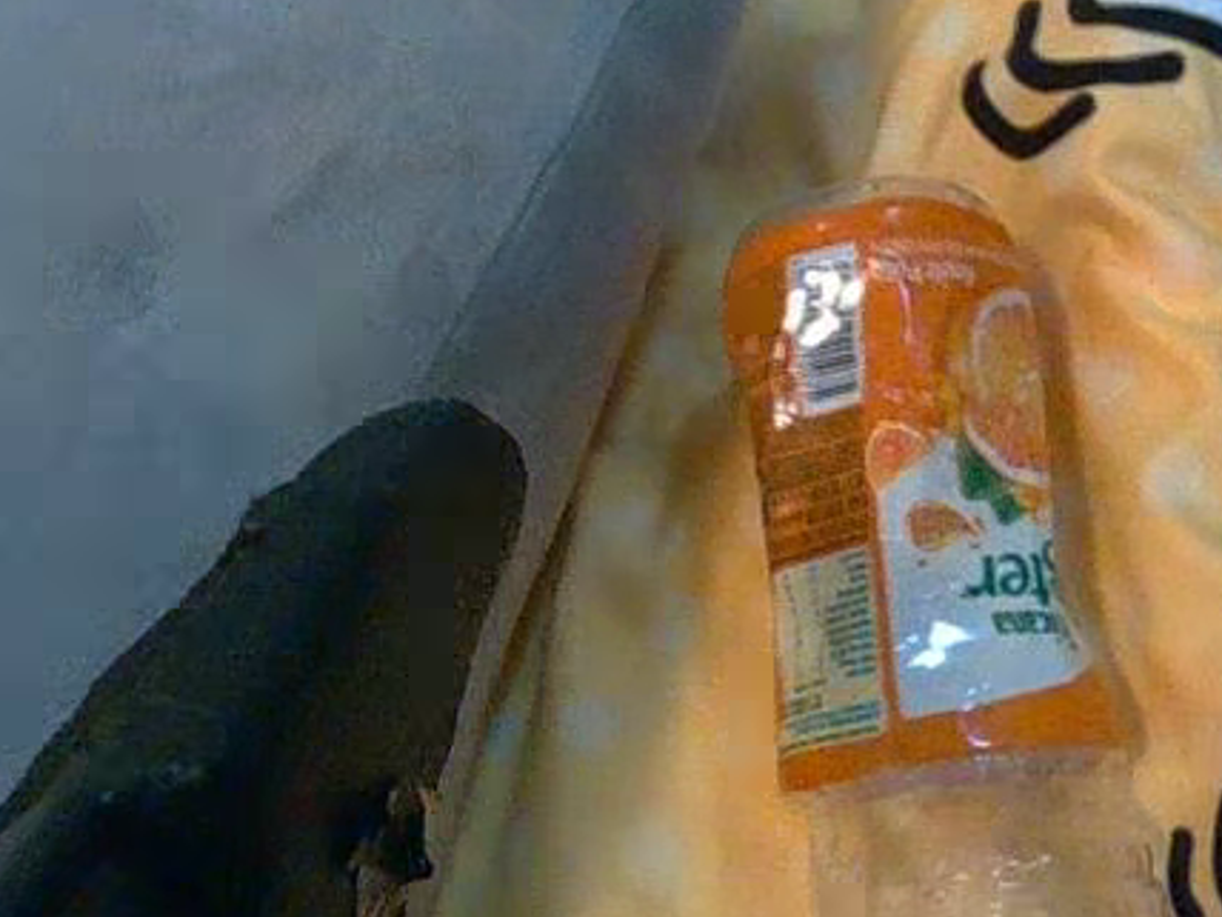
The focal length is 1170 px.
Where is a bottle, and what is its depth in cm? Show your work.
Position in the image: (935, 552)
Edges: (779, 668), (1070, 611)
Size in pixels = sqrt((1070 - 779)^2 + (668 - 611)^2) = 297 px
Actual size: about 4.7 cm
Distance = focal length * actual size / size in pixels = 1170 * 4.7 / 297 = 18.5 cm
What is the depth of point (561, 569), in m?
0.226
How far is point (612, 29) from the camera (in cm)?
17.9
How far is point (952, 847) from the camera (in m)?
0.175
